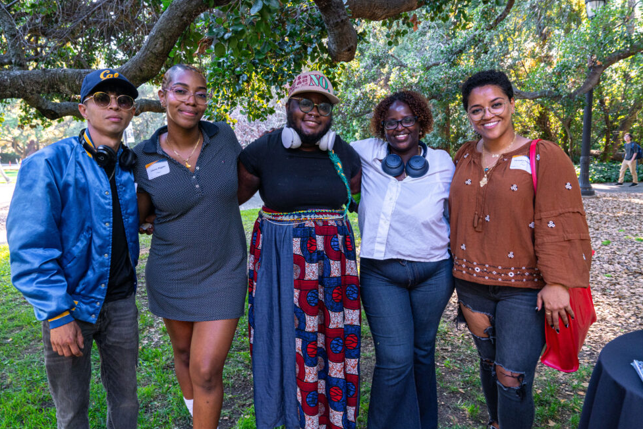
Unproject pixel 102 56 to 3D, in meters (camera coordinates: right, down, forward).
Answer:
(-3.73, -2.69, 7.34)

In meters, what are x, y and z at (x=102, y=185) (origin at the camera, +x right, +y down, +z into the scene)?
(-1.10, -0.15, 2.18)

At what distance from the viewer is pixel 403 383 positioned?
8.75 feet

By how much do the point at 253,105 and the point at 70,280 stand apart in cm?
361

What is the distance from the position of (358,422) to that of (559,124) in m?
21.0

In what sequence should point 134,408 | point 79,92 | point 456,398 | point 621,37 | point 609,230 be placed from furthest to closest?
point 621,37 > point 609,230 > point 79,92 > point 456,398 > point 134,408

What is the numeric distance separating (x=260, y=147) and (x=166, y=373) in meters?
2.45

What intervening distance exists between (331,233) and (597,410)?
1569 mm

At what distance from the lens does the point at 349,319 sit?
2691 mm

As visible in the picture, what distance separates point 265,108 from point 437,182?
10.5ft

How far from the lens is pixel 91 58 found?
6854 millimetres

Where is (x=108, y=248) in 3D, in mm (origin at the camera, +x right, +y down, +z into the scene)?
(-1070, 168, 2174)

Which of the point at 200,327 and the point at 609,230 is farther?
the point at 609,230

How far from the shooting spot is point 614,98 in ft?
63.3

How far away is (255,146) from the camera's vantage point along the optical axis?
273cm

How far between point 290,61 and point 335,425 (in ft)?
10.8

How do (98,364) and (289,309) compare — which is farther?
(98,364)

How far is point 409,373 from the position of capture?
8.82 feet

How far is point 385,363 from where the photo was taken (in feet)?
8.72

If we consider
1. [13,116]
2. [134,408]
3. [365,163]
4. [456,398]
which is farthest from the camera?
[13,116]

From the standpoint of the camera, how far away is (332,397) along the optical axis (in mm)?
2670

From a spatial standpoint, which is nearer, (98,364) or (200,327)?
(200,327)

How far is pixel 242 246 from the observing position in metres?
2.73
